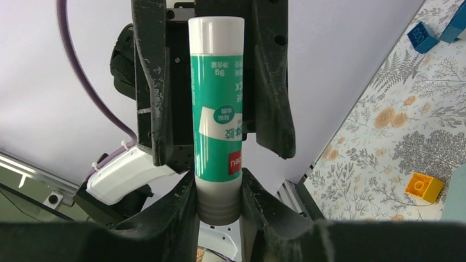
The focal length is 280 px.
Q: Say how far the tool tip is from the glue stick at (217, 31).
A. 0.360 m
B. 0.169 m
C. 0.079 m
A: C
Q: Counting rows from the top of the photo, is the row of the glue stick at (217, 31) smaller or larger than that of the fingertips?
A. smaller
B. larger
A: A
